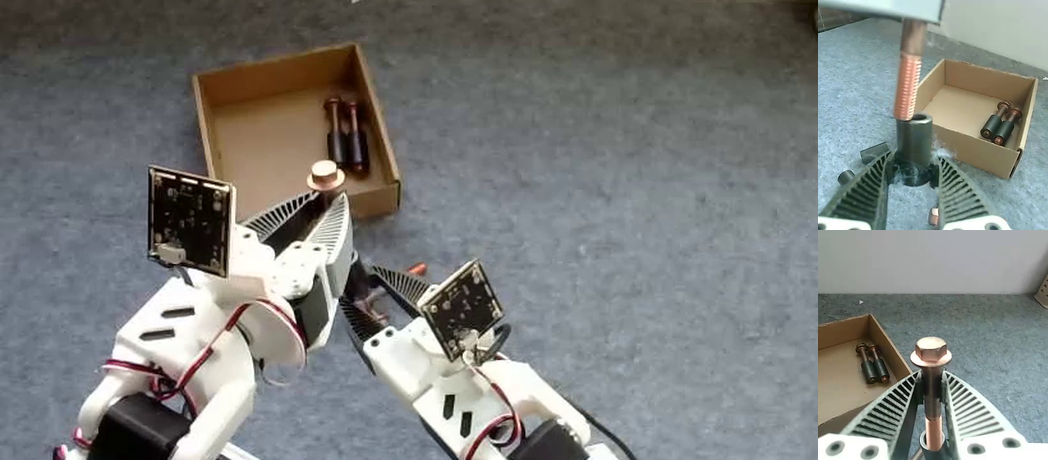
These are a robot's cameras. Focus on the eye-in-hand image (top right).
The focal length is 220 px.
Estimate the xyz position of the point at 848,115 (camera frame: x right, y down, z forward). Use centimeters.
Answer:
(-13.2, 0.0, 33.6)

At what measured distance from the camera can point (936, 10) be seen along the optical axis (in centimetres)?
9.7

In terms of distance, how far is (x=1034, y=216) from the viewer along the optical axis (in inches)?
8.76

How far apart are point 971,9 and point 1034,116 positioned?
0.289m

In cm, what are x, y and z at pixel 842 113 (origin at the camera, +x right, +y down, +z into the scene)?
(-14.3, -0.2, 33.9)

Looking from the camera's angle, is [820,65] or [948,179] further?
[820,65]

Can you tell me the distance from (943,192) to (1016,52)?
0.441 m

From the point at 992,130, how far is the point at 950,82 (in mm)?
135

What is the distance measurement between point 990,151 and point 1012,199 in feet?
0.184

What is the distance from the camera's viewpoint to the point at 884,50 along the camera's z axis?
0.514m

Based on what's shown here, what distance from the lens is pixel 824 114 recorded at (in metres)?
0.336

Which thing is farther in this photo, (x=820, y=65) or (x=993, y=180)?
(x=820, y=65)

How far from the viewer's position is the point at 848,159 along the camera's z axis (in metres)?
0.272

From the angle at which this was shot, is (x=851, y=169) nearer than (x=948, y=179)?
No

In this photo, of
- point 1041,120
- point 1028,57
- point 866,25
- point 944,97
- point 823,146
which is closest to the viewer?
point 823,146

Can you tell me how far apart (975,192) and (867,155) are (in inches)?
7.68

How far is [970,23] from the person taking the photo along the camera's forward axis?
0.506 meters

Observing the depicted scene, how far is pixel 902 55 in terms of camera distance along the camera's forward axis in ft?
0.323

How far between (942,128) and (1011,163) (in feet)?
0.270

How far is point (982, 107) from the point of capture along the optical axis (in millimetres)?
348

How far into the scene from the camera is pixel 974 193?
91 mm

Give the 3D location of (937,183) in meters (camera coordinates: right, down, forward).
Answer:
(0.002, 0.035, 0.109)

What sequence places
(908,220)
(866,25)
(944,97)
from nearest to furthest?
(908,220), (944,97), (866,25)
